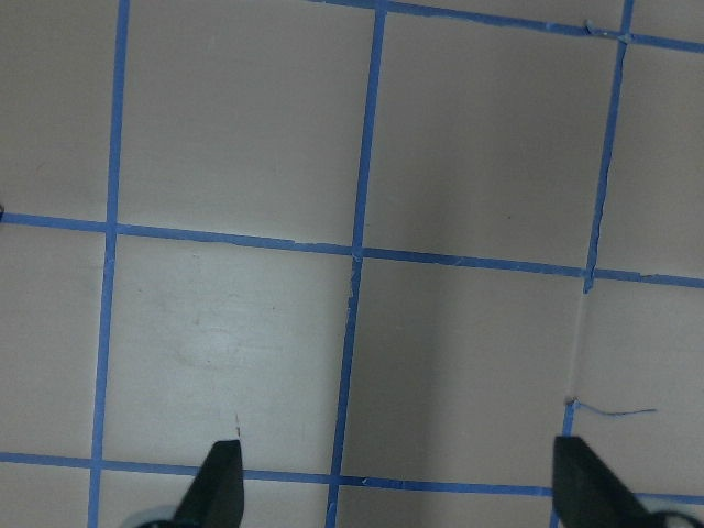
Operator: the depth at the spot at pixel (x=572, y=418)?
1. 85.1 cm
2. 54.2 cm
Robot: 2
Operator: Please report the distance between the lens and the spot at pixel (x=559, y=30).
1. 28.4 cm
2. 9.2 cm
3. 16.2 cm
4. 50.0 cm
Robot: 4
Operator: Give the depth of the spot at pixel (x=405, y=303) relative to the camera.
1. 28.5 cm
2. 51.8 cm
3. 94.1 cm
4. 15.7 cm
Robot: 2
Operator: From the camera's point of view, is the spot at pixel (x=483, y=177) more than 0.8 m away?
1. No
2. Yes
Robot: 1
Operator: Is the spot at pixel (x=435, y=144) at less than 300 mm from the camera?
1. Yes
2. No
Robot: 2
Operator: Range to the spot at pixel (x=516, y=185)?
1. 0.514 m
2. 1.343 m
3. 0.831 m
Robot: 1
